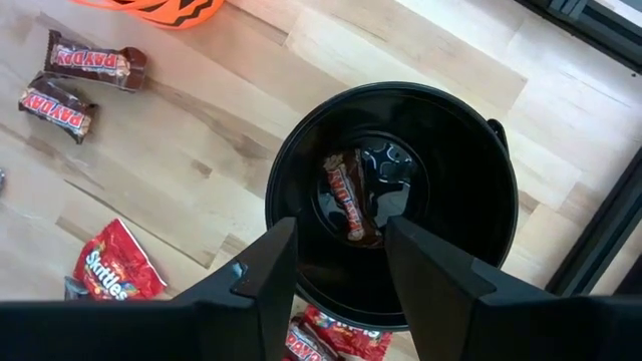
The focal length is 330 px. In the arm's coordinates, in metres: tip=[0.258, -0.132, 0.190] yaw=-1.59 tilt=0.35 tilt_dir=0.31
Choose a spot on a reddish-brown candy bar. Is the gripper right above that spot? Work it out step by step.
Reddish-brown candy bar: at (342, 164)
Spot straight below the gripper: (356, 195)
Gap right in the image ≈ -0.012 m
Gap up in the image ≈ 0.026 m
Image right, in the arm's axes = (cos(yaw), sin(yaw)) = (cos(-1.59), sin(-1.59)) = (-0.019, -1.000)
Image up, in the arm's axes = (-sin(yaw), cos(yaw)) = (1.000, -0.019)
Move = gap right × image right + gap up × image up = -0.012 × (-0.019, -1.000) + 0.026 × (1.000, -0.019) = (0.026, 0.012) m
Target = tip + move = (0.258, -0.132) + (0.026, 0.012) = (0.284, -0.120) m
Length of the move = √(0.026² + 0.012²) = 0.029 m
Lined up (within 0.02 m)? 0.029 ≥ 0.02, so no
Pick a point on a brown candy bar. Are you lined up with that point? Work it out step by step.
Brown candy bar: at (110, 66)
Spot straight below the gripper: (356, 195)
Gap right in the image ≈ -0.217 m
Gap up in the image ≈ 0.114 m
Image right, in the arm's axes = (cos(yaw), sin(yaw)) = (cos(-1.59), sin(-1.59)) = (-0.019, -1.000)
Image up, in the arm's axes = (-sin(yaw), cos(yaw)) = (1.000, -0.019)
Move = gap right × image right + gap up × image up = -0.217 × (-0.019, -1.000) + 0.114 × (1.000, -0.019) = (0.118, 0.215) m
Target = tip + move = (0.258, -0.132) + (0.118, 0.215) = (0.376, 0.083) m
Length of the move = √(0.118² + 0.215²) = 0.245 m
Lined up (within 0.02 m)? 0.245 ≥ 0.02, so no
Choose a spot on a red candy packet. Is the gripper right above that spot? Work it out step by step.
Red candy packet: at (114, 270)
Spot straight below the gripper: (356, 195)
Gap right in the image ≈ -0.228 m
Gap up in the image ≈ -0.073 m
Image right, in the arm's axes = (cos(yaw), sin(yaw)) = (cos(-1.59), sin(-1.59)) = (-0.019, -1.000)
Image up, in the arm's axes = (-sin(yaw), cos(yaw)) = (1.000, -0.019)
Move = gap right × image right + gap up × image up = -0.228 × (-0.019, -1.000) + (-0.073) × (1.000, -0.019) = (-0.069, 0.229) m
Target = tip + move = (0.258, -0.132) + (-0.069, 0.229) = (0.189, 0.097) m
Length of the move = √((-0.069)² + 0.229²) = 0.239 m
Lined up (within 0.02 m)? 0.239 ≥ 0.02, so no
